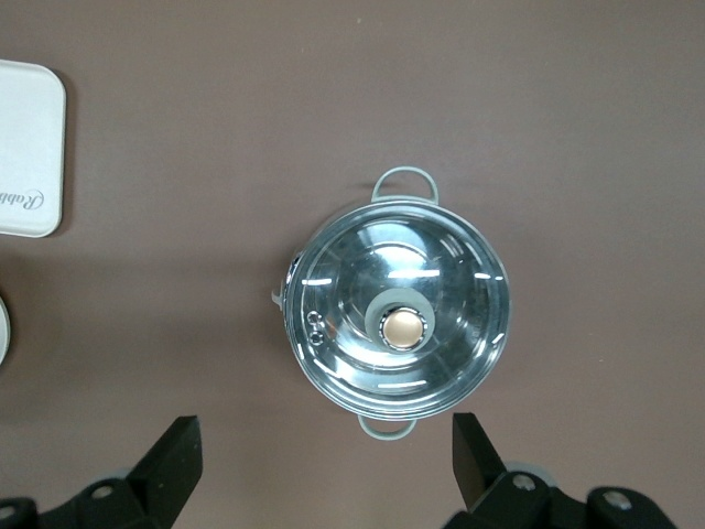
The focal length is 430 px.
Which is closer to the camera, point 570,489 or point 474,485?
point 474,485

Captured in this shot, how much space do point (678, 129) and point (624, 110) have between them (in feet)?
0.252

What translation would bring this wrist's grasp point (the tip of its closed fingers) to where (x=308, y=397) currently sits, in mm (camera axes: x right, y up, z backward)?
(-55, -127, -442)

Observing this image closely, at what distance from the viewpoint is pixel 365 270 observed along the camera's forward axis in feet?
1.781

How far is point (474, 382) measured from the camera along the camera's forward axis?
1.578 ft

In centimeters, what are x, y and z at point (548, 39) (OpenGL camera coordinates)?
(24.6, 29.0, -54.0)

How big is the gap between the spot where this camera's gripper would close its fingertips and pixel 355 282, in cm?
38.1

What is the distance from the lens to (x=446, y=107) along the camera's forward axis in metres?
0.551

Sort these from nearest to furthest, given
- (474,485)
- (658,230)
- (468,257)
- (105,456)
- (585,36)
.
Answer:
(474,485) → (468,257) → (585,36) → (658,230) → (105,456)

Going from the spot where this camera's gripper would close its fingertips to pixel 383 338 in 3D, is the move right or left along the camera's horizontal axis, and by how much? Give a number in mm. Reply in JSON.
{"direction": "right", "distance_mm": 39}

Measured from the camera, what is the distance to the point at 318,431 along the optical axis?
61.3 cm

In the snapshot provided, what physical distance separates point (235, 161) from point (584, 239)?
1.576 feet

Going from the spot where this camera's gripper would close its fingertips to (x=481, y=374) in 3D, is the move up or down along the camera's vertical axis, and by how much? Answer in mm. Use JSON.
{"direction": "down", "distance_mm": 62}

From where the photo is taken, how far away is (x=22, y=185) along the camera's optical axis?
557 millimetres

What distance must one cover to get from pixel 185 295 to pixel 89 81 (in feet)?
0.995

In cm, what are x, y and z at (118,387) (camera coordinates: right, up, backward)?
(-33.8, -17.3, -60.3)

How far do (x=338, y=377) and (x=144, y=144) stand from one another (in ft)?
1.285

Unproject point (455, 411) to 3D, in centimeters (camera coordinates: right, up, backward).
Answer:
(14.4, -20.8, -60.9)

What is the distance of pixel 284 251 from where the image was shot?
57.7 centimetres

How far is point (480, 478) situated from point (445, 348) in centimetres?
42.8

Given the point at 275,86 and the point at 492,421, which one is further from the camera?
the point at 492,421

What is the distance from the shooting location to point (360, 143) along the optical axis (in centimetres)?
55.8

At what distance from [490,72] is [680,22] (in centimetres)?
24.5

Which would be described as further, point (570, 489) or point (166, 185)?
point (570, 489)

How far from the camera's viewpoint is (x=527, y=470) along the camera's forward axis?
622mm

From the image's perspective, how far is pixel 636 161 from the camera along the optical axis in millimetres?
561

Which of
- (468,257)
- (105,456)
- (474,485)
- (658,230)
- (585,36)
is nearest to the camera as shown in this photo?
(474,485)
